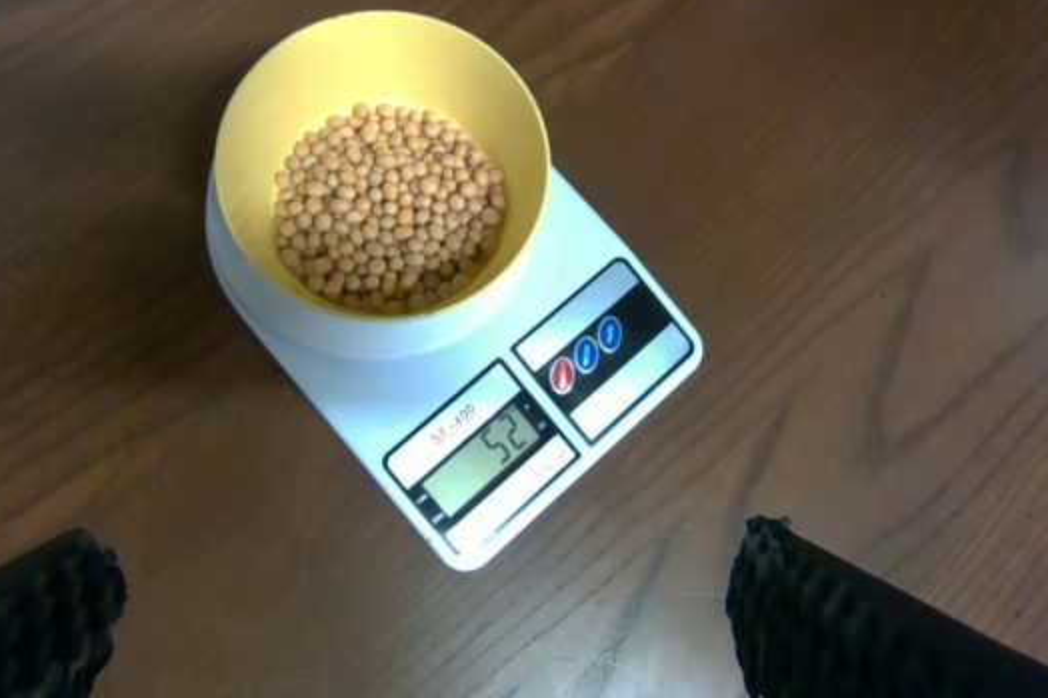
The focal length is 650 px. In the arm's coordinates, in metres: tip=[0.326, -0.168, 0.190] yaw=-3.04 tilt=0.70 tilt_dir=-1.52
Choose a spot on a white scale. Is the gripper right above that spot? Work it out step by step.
White scale: pixel (383, 387)
Spot straight below the gripper: (406, 525)
Error right in the image ≈ -0.011 m
Error up in the image ≈ 0.056 m
Image right, in the arm's axes = (cos(yaw), sin(yaw)) = (cos(-3.04), sin(-3.04)) = (-0.995, -0.101)
Image up, in the arm's axes = (-sin(yaw), cos(yaw)) = (0.101, -0.995)
Move = error right × image right + error up × image up = -0.011 × (-0.995, -0.101) + 0.056 × (0.101, -0.995) = (0.017, -0.055) m
Target = tip + move = (0.326, -0.168) + (0.017, -0.055) = (0.343, -0.223) m
Distance to move = √(0.017² + (-0.055)²) = 0.058 m
Lined up (within 0.02 m)? 0.058 ≥ 0.02, so no
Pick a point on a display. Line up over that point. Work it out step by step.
Display: pixel (489, 453)
Spot straight below the gripper: (406, 525)
Error right in the image ≈ 0.034 m
Error up in the image ≈ 0.031 m
Image right, in the arm's axes = (cos(yaw), sin(yaw)) = (cos(-3.04), sin(-3.04)) = (-0.995, -0.101)
Image up, in the arm's axes = (-sin(yaw), cos(yaw)) = (0.101, -0.995)
Move = error right × image right + error up × image up = 0.034 × (-0.995, -0.101) + 0.031 × (0.101, -0.995) = (-0.031, -0.034) m
Target = tip + move = (0.326, -0.168) + (-0.031, -0.034) = (0.295, -0.202) m
Distance to move = √((-0.031)² + (-0.034)²) = 0.046 m
Already lined up (within 0.02 m)? 0.046 ≥ 0.02, so no
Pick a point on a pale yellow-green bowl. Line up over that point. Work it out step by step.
Pale yellow-green bowl: pixel (383, 99)
Spot straight below the gripper: (406, 525)
Error right in the image ≈ -0.014 m
Error up in the image ≈ 0.176 m
Image right, in the arm's axes = (cos(yaw), sin(yaw)) = (cos(-3.04), sin(-3.04)) = (-0.995, -0.101)
Image up, in the arm's axes = (-sin(yaw), cos(yaw)) = (0.101, -0.995)
Move = error right × image right + error up × image up = -0.014 × (-0.995, -0.101) + 0.176 × (0.101, -0.995) = (0.032, -0.174) m
Target = tip + move = (0.326, -0.168) + (0.032, -0.174) = (0.358, -0.342) m
Distance to move = √(0.032² + (-0.174)²) = 0.177 m
Already lined up (within 0.02 m)? 0.177 ≥ 0.02, so no
